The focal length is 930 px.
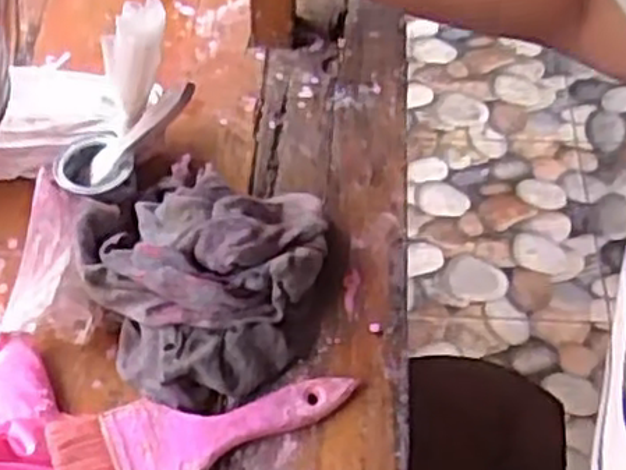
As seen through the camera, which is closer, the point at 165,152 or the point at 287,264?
the point at 287,264

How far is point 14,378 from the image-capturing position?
0.559m

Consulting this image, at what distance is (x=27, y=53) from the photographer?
0.787 metres

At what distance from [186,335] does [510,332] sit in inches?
35.68

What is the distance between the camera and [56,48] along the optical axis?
0.793 m

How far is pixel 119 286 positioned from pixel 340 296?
0.153m

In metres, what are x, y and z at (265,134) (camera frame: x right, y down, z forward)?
(-0.037, -0.078, 0.724)

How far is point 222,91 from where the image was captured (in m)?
0.750

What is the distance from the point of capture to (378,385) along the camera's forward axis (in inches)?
23.30

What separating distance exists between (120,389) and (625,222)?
3.767 ft

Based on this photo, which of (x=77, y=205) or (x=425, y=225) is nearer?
(x=77, y=205)

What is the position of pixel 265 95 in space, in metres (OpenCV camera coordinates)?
(-0.039, -0.112, 0.749)

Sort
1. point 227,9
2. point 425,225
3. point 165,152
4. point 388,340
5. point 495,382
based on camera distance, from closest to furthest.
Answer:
point 388,340, point 165,152, point 227,9, point 495,382, point 425,225

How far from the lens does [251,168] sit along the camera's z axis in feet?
2.334

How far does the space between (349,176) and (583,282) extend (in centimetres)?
84.9

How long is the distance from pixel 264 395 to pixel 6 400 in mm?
157

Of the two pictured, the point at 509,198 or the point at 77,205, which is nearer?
the point at 77,205

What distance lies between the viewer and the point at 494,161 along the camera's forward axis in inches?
63.19

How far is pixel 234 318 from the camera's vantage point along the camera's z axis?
1.879ft

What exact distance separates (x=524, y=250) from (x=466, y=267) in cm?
10.0

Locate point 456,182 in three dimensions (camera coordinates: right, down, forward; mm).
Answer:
(239, -88, 1574)

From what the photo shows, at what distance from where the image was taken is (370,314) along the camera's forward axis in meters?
0.622

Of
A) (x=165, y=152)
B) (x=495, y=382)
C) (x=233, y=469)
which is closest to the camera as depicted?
(x=233, y=469)
